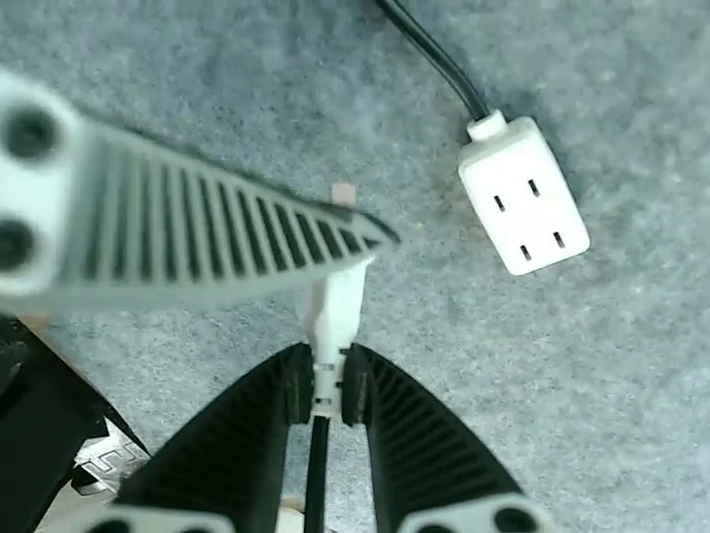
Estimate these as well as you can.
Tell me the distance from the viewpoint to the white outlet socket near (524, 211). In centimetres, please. 16.9
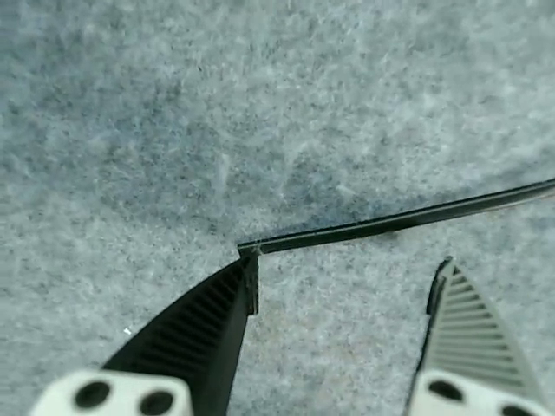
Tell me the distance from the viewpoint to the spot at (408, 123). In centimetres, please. 11.9
